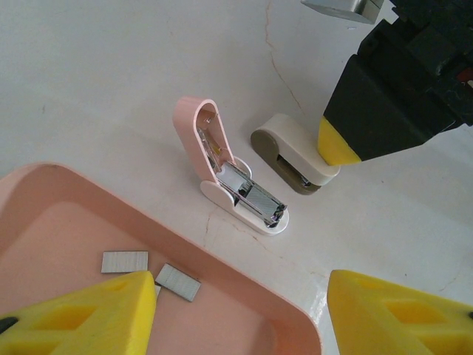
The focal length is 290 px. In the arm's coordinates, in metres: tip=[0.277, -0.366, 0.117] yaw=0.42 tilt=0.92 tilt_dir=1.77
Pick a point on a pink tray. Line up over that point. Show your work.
Pink tray: at (60, 220)
Spot straight below the gripper: (199, 299)
Offset right in the picture ≈ -0.087 m
Offset up in the picture ≈ 0.045 m
Picture right, in the arm's axes = (cos(yaw), sin(yaw)) = (cos(0.42), sin(0.42)) = (0.913, 0.408)
Picture up, in the arm's axes = (-sin(yaw), cos(yaw)) = (-0.408, 0.913)
Move = offset right × picture right + offset up × picture up = -0.087 × (0.913, 0.408) + 0.045 × (-0.408, 0.913) = (-0.098, 0.006) m
Goal = tip + move = (0.277, -0.366) + (-0.098, 0.006) = (0.179, -0.360) m
Length of the move = √((-0.098)² + 0.006²) = 0.098 m
Lined up already (within 0.02 m)? 0.098 ≥ 0.02, so no
